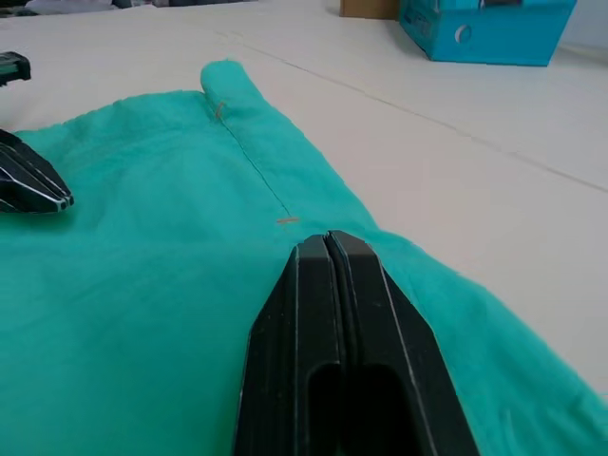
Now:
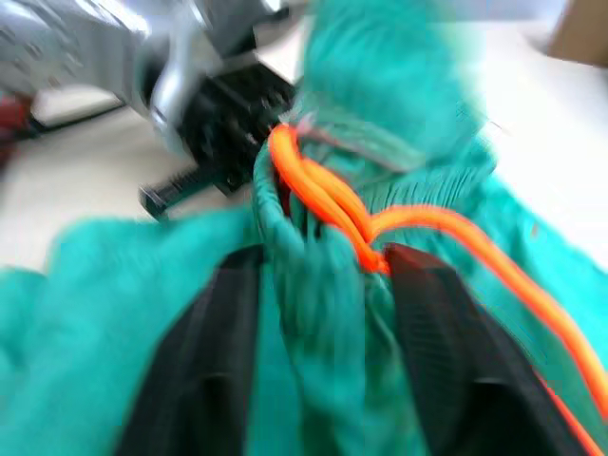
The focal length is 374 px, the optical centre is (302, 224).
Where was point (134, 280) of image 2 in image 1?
out of view
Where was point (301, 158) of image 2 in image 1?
out of view
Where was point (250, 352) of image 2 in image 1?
on the gripper
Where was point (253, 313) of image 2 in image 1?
on the gripper
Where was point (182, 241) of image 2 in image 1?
out of view
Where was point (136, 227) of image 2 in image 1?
out of view
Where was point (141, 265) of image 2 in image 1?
out of view
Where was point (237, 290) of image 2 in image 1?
on the gripper
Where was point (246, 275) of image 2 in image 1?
on the gripper
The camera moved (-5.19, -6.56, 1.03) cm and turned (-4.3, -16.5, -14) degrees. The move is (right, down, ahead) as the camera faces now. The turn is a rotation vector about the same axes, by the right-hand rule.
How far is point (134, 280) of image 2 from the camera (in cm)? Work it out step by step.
Same point in image 1: out of view, so can't triangulate
Depth by eye ~ 15.5 cm
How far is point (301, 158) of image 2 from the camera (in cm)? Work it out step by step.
Same point in image 1: out of view, so can't triangulate
Depth by eye ~ 10.3 cm
